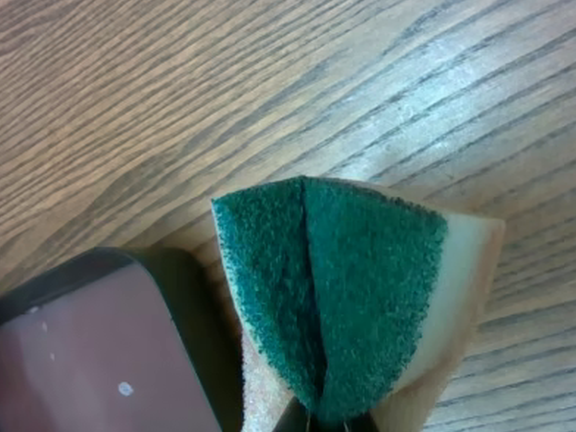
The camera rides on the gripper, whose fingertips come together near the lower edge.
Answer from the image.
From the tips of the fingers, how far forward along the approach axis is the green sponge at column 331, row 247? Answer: The green sponge at column 331, row 247 is 0.6 cm ahead.
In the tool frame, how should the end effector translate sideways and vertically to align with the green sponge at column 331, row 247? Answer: It's 0.1 cm right and 3.6 cm up.
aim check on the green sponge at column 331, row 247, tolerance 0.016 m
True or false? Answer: false
